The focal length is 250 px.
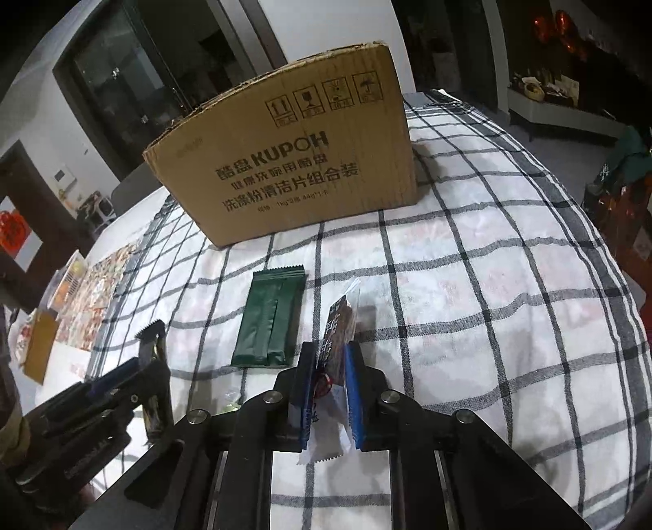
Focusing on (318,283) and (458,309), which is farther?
(318,283)

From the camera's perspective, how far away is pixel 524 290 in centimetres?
14.0

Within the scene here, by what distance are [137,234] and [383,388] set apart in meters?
0.660

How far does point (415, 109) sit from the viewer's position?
37.6cm

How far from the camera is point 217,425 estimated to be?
63 millimetres

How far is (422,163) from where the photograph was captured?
25.9 cm

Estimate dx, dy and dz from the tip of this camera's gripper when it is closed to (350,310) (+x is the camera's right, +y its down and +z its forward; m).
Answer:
(0.011, -0.019, 0.018)

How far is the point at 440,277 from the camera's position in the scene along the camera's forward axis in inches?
6.77

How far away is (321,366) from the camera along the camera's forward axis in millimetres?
117

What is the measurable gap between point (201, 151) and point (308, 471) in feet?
0.827

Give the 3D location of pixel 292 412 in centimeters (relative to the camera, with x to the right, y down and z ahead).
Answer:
(-1.2, 4.3, 7.4)

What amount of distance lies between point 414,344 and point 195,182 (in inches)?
9.07

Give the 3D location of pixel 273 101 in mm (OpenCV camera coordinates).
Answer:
(-40, -128, 143)

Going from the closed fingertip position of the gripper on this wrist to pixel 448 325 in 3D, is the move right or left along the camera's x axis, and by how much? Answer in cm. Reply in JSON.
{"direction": "right", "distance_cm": 7.7}

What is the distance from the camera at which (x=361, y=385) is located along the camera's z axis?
3.31 inches

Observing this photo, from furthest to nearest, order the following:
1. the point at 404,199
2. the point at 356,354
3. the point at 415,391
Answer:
the point at 404,199
the point at 415,391
the point at 356,354

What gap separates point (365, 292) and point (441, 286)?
2.22 inches

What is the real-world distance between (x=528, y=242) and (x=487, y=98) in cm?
293.9

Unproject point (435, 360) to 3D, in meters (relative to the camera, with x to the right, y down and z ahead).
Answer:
(0.065, 0.049, 0.141)

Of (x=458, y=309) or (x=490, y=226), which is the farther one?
(x=490, y=226)

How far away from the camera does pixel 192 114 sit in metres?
0.236

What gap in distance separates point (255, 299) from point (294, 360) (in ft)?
0.211

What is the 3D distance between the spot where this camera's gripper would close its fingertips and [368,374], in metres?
0.041

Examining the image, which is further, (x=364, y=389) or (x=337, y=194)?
(x=337, y=194)

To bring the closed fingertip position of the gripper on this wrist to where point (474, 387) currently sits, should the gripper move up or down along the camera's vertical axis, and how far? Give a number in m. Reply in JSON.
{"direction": "down", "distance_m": 0.027}

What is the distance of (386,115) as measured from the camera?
151mm

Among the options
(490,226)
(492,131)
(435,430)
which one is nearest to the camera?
(435,430)
